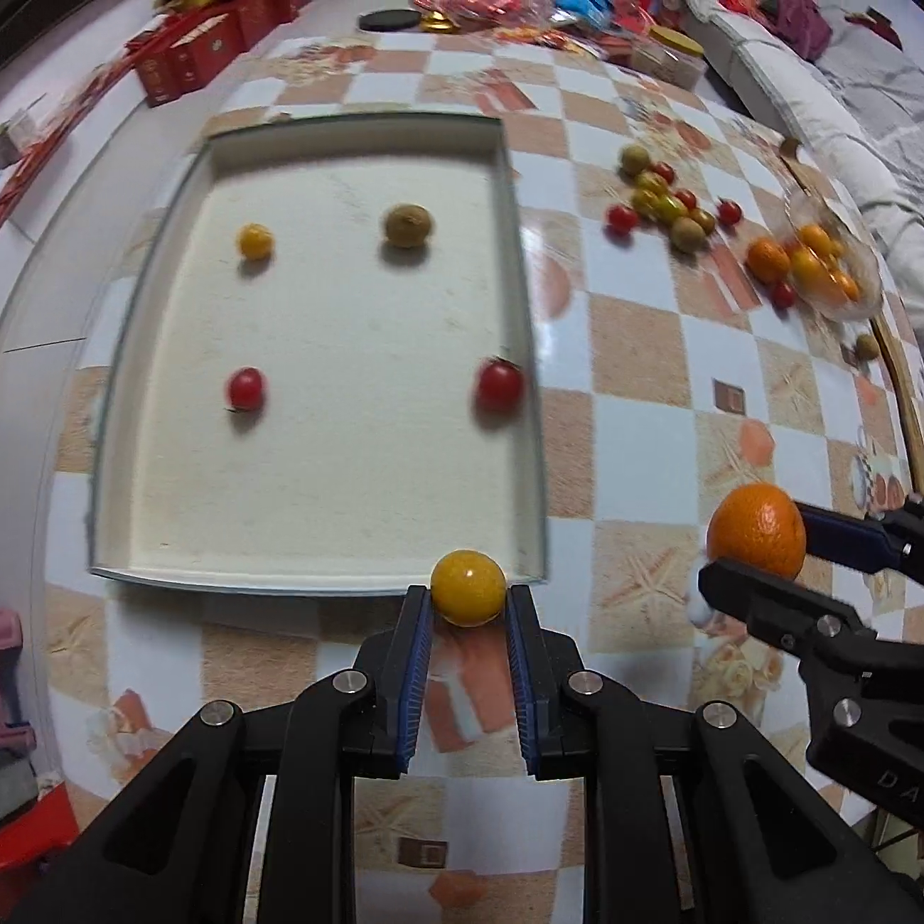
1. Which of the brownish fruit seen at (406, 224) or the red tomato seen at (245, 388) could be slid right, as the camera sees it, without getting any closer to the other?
the brownish fruit
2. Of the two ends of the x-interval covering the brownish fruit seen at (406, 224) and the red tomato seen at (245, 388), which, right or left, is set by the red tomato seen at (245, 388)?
left
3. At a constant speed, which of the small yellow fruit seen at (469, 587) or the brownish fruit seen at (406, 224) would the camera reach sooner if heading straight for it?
the small yellow fruit
